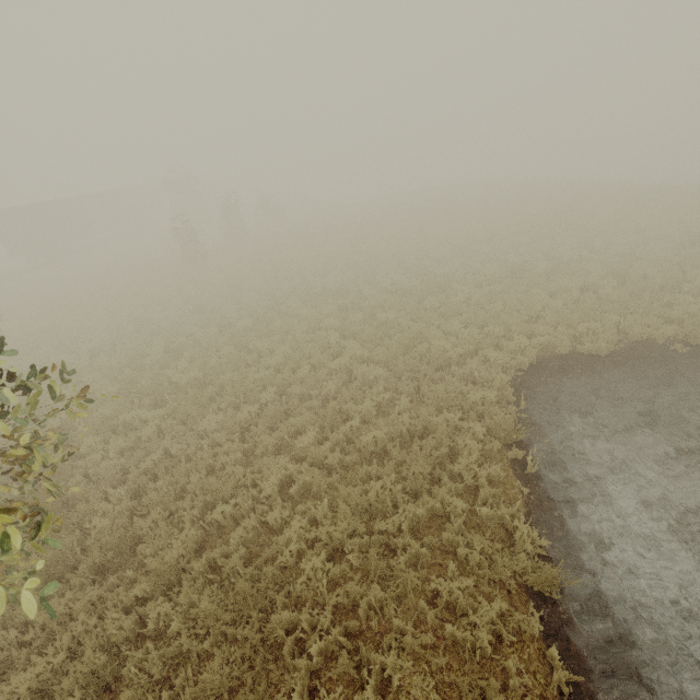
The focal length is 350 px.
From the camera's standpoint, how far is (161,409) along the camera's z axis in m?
9.76

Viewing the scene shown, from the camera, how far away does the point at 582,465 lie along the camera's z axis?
22.1ft

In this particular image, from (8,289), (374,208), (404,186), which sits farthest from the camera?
(404,186)

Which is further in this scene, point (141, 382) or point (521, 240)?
point (521, 240)

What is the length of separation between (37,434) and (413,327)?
9.16 metres

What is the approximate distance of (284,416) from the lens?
8961mm

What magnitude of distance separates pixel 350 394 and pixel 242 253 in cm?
1949

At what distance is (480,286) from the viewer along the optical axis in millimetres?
14531

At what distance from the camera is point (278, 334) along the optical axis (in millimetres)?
13203

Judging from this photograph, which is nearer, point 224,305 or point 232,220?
point 224,305

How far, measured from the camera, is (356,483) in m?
7.00

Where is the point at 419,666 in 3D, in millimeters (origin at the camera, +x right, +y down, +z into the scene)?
(881, 4015, 4438)

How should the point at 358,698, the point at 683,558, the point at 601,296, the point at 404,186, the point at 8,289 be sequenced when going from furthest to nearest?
the point at 404,186 → the point at 8,289 → the point at 601,296 → the point at 683,558 → the point at 358,698

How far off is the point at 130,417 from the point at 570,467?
10.3 m

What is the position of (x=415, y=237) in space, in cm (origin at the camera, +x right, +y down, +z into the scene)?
(409, -705, 2202)

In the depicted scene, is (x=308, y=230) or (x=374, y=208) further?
(x=374, y=208)

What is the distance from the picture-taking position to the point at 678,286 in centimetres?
1221

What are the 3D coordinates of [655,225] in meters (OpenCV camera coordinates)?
(14.29, -5.80, 16.36)

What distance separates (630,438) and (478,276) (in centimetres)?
862

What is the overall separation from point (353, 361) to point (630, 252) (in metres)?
12.9

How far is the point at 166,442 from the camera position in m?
8.42

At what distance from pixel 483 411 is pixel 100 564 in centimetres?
786

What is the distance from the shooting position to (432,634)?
4.70 metres
